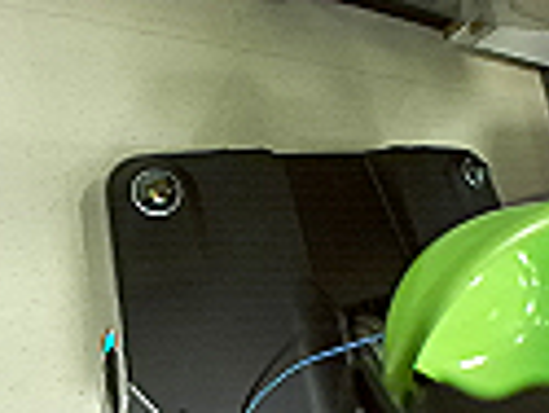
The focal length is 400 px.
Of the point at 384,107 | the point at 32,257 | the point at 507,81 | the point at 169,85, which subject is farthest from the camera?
the point at 507,81

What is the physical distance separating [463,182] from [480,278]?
1.964ft

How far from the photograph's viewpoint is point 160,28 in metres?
0.878

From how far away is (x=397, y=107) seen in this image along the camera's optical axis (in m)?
1.090

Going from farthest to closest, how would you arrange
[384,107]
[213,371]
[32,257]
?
[384,107]
[32,257]
[213,371]

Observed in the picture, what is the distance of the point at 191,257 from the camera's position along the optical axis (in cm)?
47.2

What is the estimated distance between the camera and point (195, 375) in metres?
0.430

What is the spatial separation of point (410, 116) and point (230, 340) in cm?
88.3

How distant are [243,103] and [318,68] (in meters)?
0.242

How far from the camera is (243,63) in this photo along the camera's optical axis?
934 millimetres

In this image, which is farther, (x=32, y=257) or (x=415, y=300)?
(x=32, y=257)

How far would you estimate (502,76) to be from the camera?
1312mm

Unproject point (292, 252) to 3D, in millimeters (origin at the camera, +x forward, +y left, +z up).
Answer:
(504, -23, -58)

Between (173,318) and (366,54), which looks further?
(366,54)

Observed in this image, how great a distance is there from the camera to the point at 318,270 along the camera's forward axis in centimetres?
54.2

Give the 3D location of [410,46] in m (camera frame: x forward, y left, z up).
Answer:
(1.164, -0.409, 0.483)

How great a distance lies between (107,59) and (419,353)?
85.7 centimetres

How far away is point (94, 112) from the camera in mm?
788

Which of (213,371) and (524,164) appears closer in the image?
(213,371)

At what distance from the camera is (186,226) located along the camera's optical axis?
0.481 m

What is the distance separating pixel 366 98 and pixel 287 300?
0.737 metres

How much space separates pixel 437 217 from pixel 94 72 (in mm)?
694

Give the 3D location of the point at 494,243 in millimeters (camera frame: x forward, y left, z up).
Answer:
(123, -71, -12)
